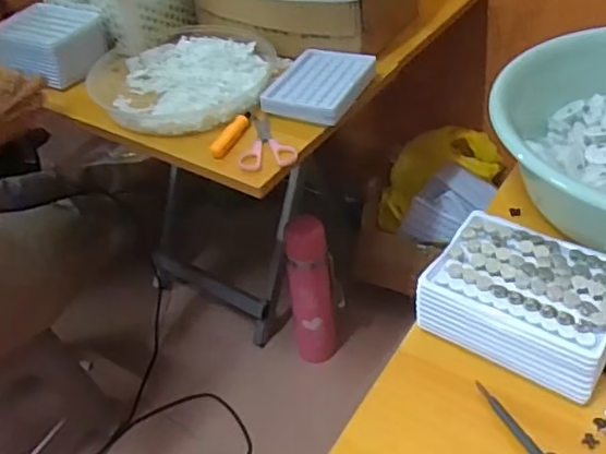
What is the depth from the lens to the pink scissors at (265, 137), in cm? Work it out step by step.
Edges: (239, 157), (297, 157)
True size across the line of sight ≈ 6.6 cm
Size in the image = 297 − 239 = 58 px
Focal length ≈ 630 px
Distance = focal length × true size / size in the image = 630 × 6.6 / 58 = 71.7 cm
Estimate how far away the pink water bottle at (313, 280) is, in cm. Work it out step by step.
Edges: (301, 215), (319, 363)
True size across the line of sight ≈ 22.9 cm
Size in the image = √((319 − 301)² + (363 − 215)²) = 149 px
Distance = focal length × true size / size in the image = 630 × 22.9 / 149 = 96.8 cm
